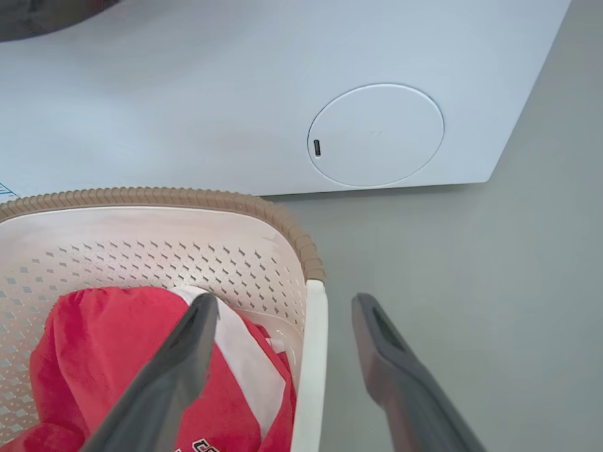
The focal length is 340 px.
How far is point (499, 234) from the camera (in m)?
0.329
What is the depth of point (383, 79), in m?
0.253
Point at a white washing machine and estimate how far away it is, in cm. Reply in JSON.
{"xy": [183, 102], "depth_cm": 28.7}
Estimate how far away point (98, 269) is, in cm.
29.4
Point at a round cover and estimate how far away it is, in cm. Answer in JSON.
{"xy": [375, 134], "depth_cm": 30.1}
